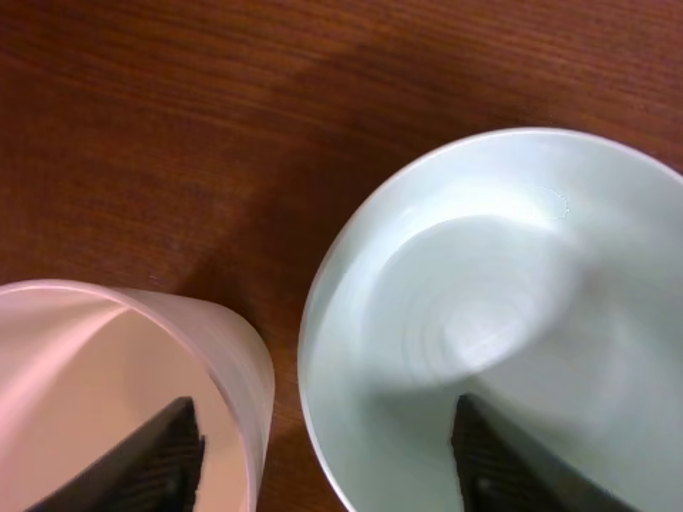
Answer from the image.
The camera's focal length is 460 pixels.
Question: In the actual world, the spot at pixel [568, 306] is how far from the spot at pixel [117, 427]?
[a] 16.8 centimetres
[b] 30.4 centimetres
Answer: [a] 16.8 centimetres

Question: Estimate the camera's range to the spot at pixel [461, 258].
[a] 11.4 centimetres
[b] 7.9 centimetres
[c] 16.5 centimetres
Answer: [c] 16.5 centimetres

Question: Let me know the depth of the spot at pixel [241, 54].
[a] 24.6 centimetres
[b] 17.4 centimetres
[c] 35.0 centimetres
[d] 49.6 centimetres
Answer: [b] 17.4 centimetres

